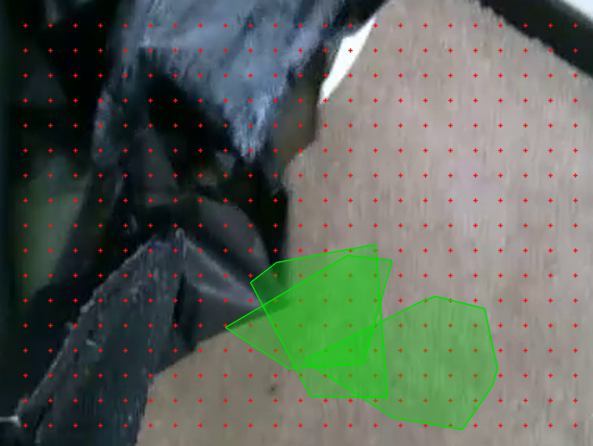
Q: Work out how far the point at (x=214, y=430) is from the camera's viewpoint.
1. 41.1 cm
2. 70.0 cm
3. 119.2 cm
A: 1
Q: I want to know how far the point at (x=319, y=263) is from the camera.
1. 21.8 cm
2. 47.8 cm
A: 2
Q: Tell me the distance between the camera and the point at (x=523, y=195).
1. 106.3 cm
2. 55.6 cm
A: 2
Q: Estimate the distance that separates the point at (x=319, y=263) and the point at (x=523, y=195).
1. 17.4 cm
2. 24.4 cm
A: 2
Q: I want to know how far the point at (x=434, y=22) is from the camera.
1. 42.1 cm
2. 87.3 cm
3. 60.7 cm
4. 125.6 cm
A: 3
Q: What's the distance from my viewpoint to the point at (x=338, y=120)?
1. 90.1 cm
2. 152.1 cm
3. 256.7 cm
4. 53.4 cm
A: 4
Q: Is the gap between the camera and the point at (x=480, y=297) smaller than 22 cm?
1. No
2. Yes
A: 1
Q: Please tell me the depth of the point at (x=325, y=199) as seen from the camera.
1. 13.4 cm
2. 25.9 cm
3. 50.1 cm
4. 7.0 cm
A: 3
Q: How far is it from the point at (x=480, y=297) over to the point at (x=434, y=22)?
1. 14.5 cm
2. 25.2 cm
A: 2
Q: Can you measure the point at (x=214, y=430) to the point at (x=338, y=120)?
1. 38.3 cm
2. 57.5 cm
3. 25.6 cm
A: 3
